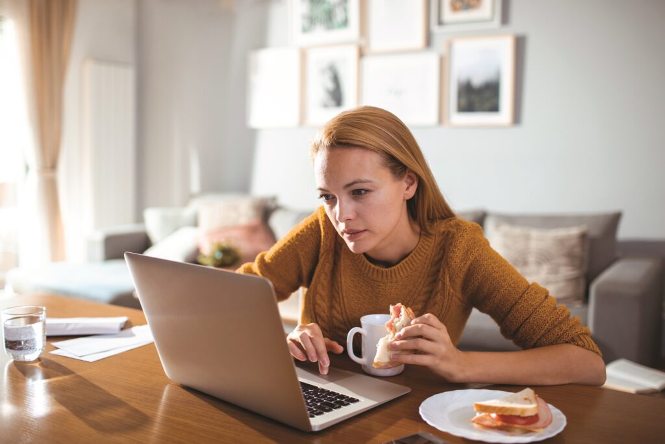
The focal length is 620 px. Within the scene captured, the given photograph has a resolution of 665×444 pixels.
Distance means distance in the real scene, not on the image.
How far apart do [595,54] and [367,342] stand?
3.02 metres

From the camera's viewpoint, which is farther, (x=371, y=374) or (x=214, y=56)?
(x=214, y=56)

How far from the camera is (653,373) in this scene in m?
2.45

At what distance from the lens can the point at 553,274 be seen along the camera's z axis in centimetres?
307

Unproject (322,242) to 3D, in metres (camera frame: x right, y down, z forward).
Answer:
(-0.02, 0.05, 1.50)

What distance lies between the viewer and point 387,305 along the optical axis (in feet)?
4.55

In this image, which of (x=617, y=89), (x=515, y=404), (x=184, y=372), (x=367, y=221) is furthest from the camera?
(x=617, y=89)

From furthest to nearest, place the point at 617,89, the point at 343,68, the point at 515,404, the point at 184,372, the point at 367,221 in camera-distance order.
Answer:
the point at 343,68 → the point at 617,89 → the point at 367,221 → the point at 184,372 → the point at 515,404

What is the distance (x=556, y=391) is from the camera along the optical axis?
106cm

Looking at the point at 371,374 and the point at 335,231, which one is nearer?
the point at 371,374

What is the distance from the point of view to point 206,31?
4762mm

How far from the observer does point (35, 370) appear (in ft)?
3.78

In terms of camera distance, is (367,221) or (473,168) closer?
(367,221)

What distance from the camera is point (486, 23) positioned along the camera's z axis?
373 centimetres

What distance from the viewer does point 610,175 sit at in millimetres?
3512

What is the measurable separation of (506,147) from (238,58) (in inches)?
85.1

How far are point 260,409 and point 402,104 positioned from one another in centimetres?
334

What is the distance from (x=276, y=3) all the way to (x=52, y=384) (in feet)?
12.8

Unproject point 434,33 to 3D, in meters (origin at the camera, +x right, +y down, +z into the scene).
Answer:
(0.65, -1.19, 3.92)

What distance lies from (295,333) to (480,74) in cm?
295

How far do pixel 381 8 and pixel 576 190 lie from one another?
1696 mm

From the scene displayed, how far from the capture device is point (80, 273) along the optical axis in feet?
11.6

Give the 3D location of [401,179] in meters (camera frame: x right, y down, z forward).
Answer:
(0.15, -0.09, 1.36)
